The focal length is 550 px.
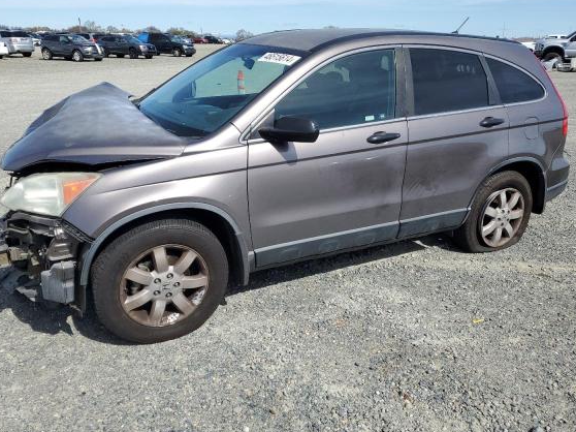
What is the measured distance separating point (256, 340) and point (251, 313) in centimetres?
34

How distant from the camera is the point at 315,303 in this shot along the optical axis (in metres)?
3.96

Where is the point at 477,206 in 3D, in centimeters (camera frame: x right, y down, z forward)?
(155, -8, 452)

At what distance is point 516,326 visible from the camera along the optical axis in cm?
370

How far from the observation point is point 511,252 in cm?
487

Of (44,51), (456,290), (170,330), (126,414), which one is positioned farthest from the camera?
(44,51)

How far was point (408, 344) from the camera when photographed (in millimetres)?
3470

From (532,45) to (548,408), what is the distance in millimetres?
32546

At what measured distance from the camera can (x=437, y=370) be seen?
322 cm

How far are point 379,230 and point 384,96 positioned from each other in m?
0.97

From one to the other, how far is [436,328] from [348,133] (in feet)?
4.65

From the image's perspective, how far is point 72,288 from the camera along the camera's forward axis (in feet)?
10.2

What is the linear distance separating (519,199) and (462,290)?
1.14 m

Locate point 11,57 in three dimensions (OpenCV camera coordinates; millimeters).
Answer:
(-17617, -10111, 34903)

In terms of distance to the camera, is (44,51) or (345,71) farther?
(44,51)

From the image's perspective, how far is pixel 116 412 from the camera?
2844mm

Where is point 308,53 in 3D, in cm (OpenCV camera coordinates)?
(14, -110, 371)

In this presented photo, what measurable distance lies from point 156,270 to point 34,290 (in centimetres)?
75

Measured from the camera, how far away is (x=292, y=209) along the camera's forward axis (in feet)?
11.9

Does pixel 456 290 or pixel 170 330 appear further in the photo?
pixel 456 290

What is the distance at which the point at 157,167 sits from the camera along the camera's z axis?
3171mm

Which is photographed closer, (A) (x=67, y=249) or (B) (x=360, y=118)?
(A) (x=67, y=249)

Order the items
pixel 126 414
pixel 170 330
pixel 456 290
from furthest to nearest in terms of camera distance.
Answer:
pixel 456 290 → pixel 170 330 → pixel 126 414
